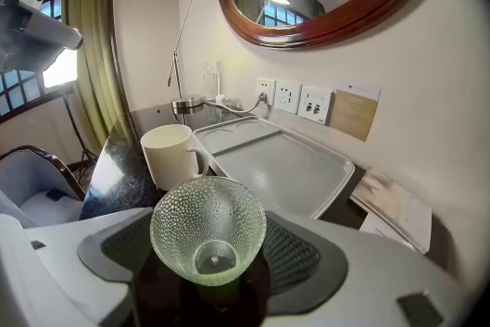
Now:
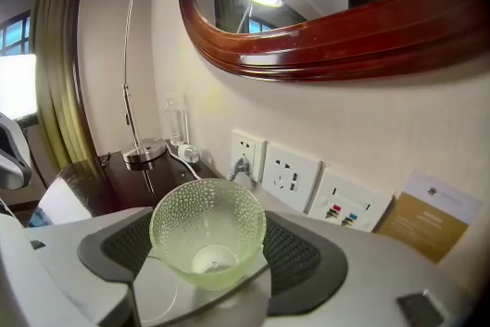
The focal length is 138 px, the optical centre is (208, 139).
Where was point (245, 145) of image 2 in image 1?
[265, 85]
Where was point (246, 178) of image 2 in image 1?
[264, 104]
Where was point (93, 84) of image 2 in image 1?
[128, 55]
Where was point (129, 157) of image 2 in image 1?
[177, 103]
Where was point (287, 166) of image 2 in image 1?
[286, 90]
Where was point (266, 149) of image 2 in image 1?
[276, 84]
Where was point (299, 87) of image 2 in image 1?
[291, 52]
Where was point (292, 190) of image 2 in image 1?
[289, 102]
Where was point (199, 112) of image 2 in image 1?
[232, 72]
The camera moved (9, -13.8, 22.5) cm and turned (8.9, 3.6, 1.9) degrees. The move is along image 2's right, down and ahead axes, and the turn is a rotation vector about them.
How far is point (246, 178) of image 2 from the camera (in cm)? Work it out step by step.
In image 1: (264, 104)
Lens distortion: small
Without the rotation = (264, 104) rotated by (-8.9, -3.6, -1.9) degrees = (252, 125)
Shift in y = 125 − 178 = -53 px
Pixels from centre = 125 − 139 = -14 px
Depth = (focal length × move down − pixels from centre × move ahead) ÷ shift = (138 × (-13.8) − (-14) × 22.5) ÷ (-53) = (-1904.4 − (-315)) ÷ (-53) = -1589.4 ÷ (-53) = 30.0 cm
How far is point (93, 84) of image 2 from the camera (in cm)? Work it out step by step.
In image 1: (128, 55)
Lens distortion: too large to triangulate
Estimated depth ≈ 84.2 cm
